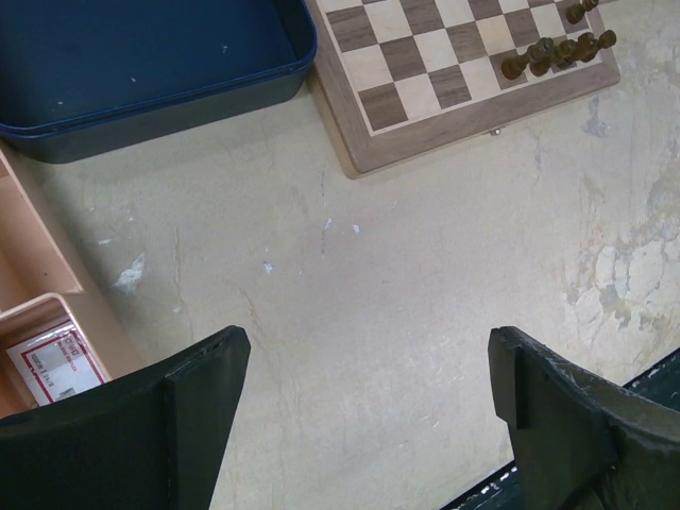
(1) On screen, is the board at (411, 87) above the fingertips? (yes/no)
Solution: Yes
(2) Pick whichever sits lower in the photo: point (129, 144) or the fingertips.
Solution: The fingertips
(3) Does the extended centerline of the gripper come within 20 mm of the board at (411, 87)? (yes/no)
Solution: No
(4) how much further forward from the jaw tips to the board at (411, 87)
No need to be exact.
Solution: Around 25 cm
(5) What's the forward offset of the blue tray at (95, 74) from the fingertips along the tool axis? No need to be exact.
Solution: Around 20 cm
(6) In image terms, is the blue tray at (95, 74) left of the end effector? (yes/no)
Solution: Yes
